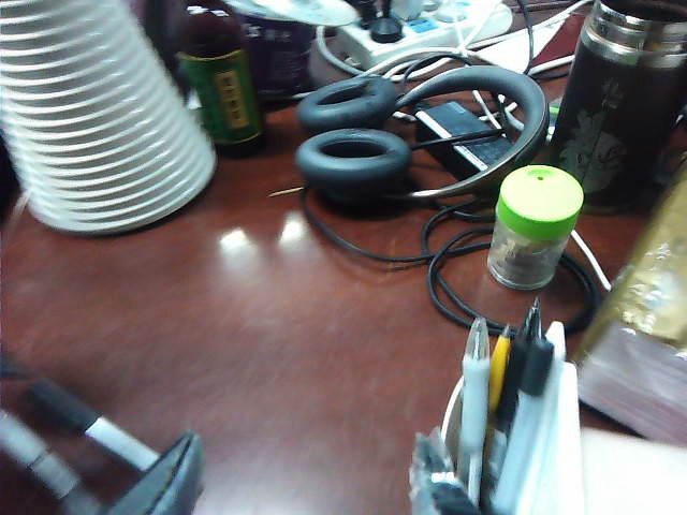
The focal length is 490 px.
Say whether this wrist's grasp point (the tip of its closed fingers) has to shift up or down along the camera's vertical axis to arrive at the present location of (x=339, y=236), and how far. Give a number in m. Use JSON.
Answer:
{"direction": "up", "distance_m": 0.053}

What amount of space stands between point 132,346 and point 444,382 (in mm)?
221

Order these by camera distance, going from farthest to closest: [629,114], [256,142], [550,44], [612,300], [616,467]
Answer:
[550,44], [256,142], [629,114], [612,300], [616,467]

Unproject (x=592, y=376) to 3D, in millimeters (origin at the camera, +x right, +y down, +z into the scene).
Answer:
(136, 68, 276)

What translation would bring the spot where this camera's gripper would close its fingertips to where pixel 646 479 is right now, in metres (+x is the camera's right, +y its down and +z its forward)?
(0.124, 0.049, 0.093)

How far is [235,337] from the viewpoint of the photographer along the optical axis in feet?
1.155

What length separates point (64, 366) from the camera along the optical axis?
344 mm

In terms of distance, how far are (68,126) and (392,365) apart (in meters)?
0.299

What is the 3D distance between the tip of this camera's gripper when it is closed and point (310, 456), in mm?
214

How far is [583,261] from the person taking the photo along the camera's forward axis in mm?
381

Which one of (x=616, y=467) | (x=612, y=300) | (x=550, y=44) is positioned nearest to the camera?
(x=616, y=467)

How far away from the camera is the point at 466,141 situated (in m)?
0.445

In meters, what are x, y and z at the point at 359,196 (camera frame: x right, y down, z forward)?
(0.008, -0.050, 0.413)

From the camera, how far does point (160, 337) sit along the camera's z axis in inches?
14.00

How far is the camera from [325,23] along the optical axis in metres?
0.516

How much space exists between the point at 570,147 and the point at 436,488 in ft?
1.215

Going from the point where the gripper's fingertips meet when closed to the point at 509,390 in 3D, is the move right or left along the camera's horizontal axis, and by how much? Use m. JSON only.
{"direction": "right", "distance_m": 0.076}

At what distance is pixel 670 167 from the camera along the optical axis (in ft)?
1.311

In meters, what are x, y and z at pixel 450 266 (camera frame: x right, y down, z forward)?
(0.079, 0.009, 0.385)

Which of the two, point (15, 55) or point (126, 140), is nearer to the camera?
point (15, 55)

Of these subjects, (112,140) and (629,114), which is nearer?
(629,114)

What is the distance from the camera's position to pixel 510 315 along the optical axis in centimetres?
35.1

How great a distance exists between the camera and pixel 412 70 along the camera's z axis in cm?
55.7

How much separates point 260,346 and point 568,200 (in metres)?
0.228

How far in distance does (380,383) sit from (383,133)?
0.221m

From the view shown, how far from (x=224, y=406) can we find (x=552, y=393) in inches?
8.05

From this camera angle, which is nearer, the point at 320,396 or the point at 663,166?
the point at 320,396
